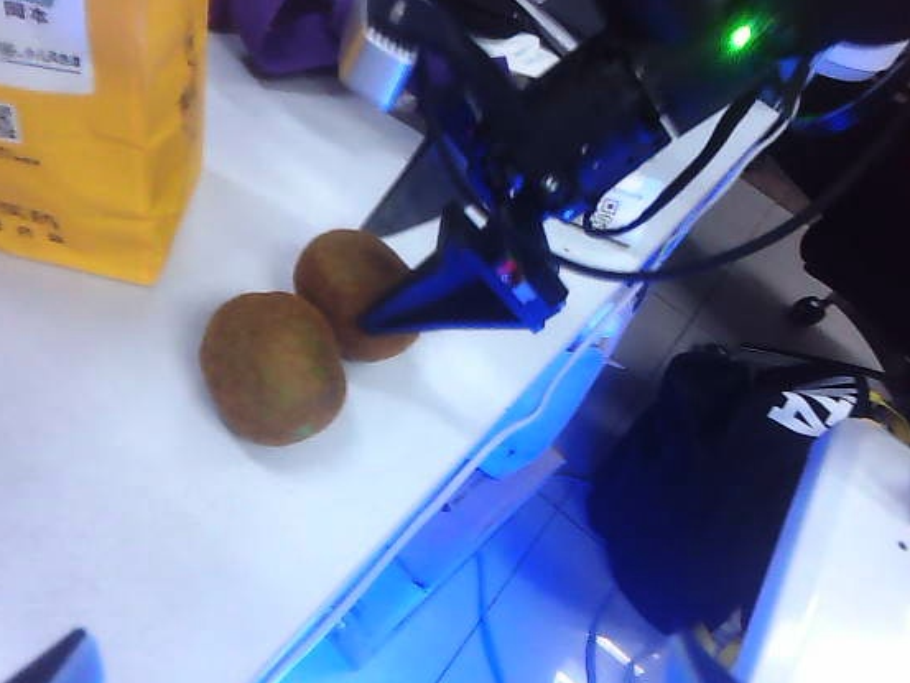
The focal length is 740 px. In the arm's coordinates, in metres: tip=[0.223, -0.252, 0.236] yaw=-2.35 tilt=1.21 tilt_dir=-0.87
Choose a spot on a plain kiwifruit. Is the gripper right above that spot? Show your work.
Plain kiwifruit: pixel (344, 278)
Spot straight below the gripper: below the picture
Error right in the picture ≈ -0.006 m
Error up in the picture ≈ 0.216 m
Picture right, in the arm's axes = (cos(yaw), sin(yaw)) = (cos(-2.35), sin(-2.35)) = (-0.703, -0.711)
Picture up, in the arm's axes = (-sin(yaw), cos(yaw)) = (0.711, -0.703)
Move = error right · picture right + error up · picture up = -0.006 · (-0.703, -0.711) + 0.216 · (0.711, -0.703) = (0.158, -0.148) m
New position = tip + move = (0.223, -0.252) + (0.158, -0.148) = (0.381, -0.400) m
Length of the move = √(0.158² + (-0.148)²) = 0.216 m
Lined up (within 0.02 m)? 0.216 ≥ 0.02, so no
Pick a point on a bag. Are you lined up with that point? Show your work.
Bag: pixel (60, 94)
Spot straight below the gripper: below the picture
Error right in the picture ≈ -0.122 m
Error up in the picture ≈ 0.214 m
Picture right, in the arm's axes = (cos(yaw), sin(yaw)) = (cos(-2.35), sin(-2.35)) = (-0.703, -0.711)
Picture up, in the arm's axes = (-sin(yaw), cos(yaw)) = (0.711, -0.703)
Move = error right · picture right + error up · picture up = -0.122 · (-0.703, -0.711) + 0.214 · (0.711, -0.703) = (0.238, -0.064) m
New position = tip + move = (0.223, -0.252) + (0.238, -0.064) = (0.461, -0.316) m
Length of the move = √(0.238² + (-0.064)²) = 0.246 m
Lined up (within 0.02 m)? 0.246 ≥ 0.02, so no
